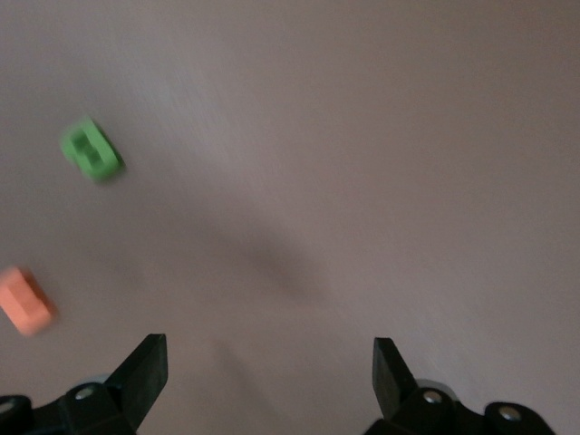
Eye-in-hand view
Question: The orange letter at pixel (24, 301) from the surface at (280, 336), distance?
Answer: roughly 15.0 centimeters

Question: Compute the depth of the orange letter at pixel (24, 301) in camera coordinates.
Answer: 20.2 centimeters.

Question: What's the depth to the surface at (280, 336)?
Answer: It's roughly 21.4 centimeters from the lens.

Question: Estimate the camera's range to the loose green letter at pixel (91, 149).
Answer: That's 20.8 centimeters.

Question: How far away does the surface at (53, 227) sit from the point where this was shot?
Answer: Roughly 20.7 centimeters.

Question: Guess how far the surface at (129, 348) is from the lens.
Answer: Somewhere near 20.8 centimeters.

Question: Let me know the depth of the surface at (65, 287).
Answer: Depth: 20.7 centimeters.

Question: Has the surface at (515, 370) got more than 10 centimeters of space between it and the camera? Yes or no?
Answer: Yes

